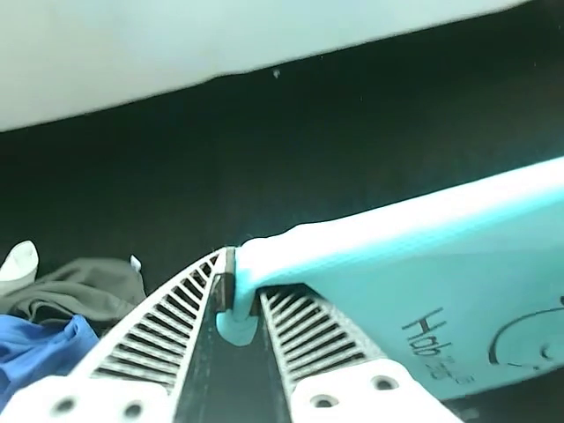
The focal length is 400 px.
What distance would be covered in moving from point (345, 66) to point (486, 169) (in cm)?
25.0

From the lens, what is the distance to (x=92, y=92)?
0.548 m

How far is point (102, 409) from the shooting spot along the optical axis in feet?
0.223

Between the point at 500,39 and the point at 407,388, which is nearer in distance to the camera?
the point at 407,388

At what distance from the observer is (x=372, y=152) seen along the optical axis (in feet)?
1.692

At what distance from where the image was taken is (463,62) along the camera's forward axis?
1.829ft

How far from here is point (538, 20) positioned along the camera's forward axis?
1.727ft

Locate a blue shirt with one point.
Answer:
[35, 348]

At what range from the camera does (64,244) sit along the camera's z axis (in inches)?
21.64

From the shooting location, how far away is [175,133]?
0.626 m

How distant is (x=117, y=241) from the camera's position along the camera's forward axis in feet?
1.743

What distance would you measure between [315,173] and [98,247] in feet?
0.993

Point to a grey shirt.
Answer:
[84, 292]

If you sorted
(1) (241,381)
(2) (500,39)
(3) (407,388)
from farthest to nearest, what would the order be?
(2) (500,39) > (1) (241,381) > (3) (407,388)

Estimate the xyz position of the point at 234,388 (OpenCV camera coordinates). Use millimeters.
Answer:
(-36, 177, 391)

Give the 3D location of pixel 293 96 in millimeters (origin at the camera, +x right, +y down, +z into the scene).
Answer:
(32, -164, 602)

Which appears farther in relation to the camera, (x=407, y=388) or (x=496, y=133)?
(x=496, y=133)

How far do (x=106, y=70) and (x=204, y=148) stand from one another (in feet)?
0.541

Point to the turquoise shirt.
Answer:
(423, 265)
